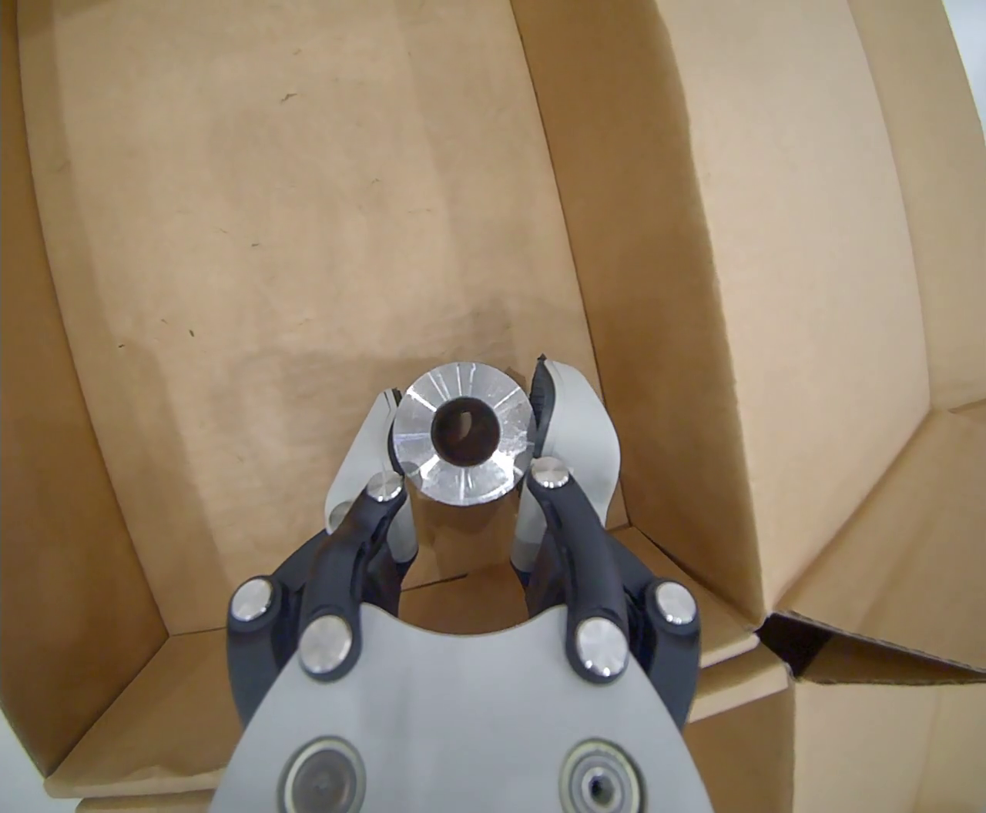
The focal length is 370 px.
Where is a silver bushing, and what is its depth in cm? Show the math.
Position in the image: (461, 472)
Endpoints: (462, 362), (462, 506)
Apparent size = 506 - 362 = 144 px
True size ≈ 4.0 cm
Depth = focal length · true size / apparent size = 370 · 4.0 / 144 = 10.3 cm
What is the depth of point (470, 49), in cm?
14.0
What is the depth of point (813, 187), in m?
0.115
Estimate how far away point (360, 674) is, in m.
0.053
